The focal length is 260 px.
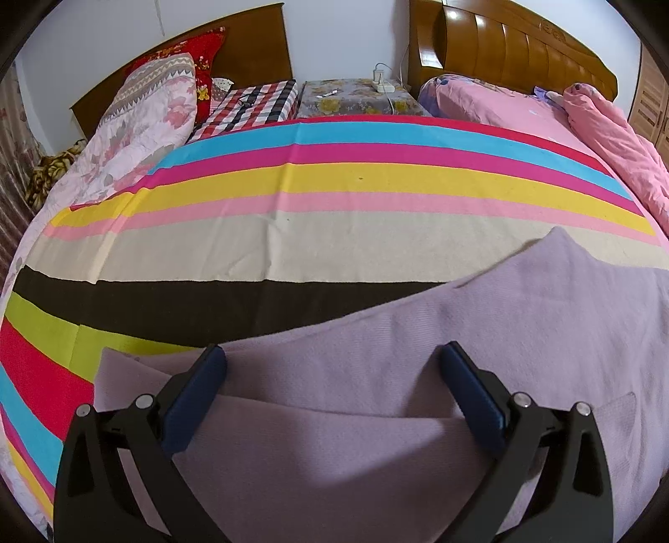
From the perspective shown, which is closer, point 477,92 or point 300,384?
point 300,384

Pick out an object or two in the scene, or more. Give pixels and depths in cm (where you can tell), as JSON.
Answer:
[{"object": "striped blanket", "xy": [293, 184], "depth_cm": 20.3}, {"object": "floral quilt", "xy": [138, 113]}, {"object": "power strip", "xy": [383, 86], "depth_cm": 88.6}, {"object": "pants", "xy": [418, 355], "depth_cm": 10.5}]

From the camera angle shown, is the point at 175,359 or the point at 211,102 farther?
the point at 211,102

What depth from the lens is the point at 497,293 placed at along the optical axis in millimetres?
116

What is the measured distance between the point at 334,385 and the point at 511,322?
9.5cm

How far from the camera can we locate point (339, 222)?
17.3 cm

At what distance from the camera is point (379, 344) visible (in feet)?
0.353

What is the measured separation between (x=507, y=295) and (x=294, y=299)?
117 mm

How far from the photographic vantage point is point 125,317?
5.44 inches

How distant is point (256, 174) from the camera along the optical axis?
0.217 m

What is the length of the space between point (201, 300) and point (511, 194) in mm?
267

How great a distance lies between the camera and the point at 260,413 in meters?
0.092

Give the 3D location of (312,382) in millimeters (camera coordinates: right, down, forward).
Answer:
(-9, 45, 100)

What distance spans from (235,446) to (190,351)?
5.6 cm

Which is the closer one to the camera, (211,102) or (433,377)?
(433,377)

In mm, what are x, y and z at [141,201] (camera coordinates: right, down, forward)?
(-211, -80, 218)

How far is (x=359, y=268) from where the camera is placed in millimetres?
151

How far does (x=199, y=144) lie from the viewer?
0.280 meters
